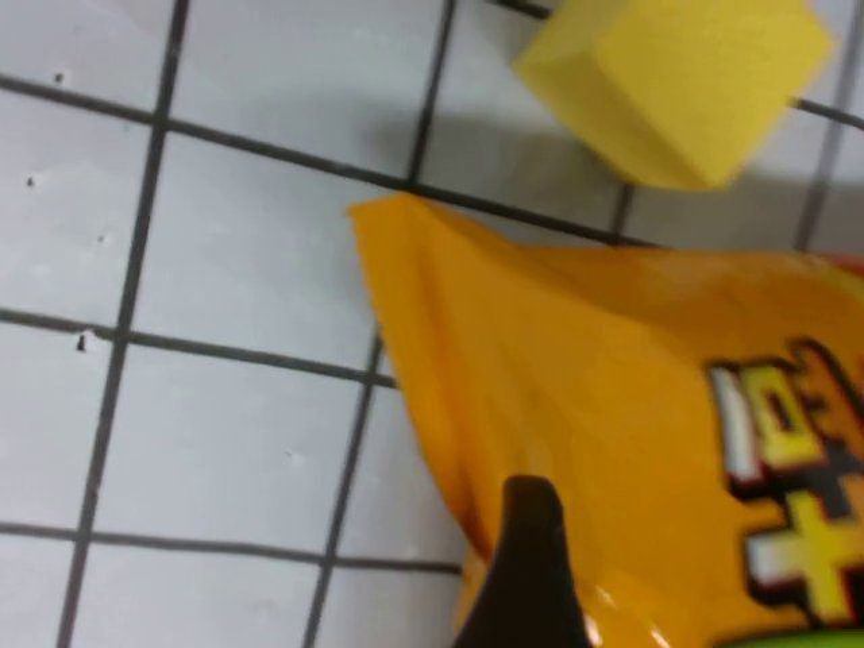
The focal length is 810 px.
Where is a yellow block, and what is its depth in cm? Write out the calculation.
Pixel: (677, 87)
Edge pixels: (537, 95), (794, 95)
Apparent size = 794 - 537 = 257 px
Physical size ≈ 5.0 cm
Distance from the camera = focal length × physical size / apparent size = 810 × 5.0 / 257 = 15.8 cm
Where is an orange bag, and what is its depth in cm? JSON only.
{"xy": [679, 388], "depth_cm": 14.3}
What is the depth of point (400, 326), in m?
0.148
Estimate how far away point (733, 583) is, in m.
0.139
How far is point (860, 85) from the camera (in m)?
0.203
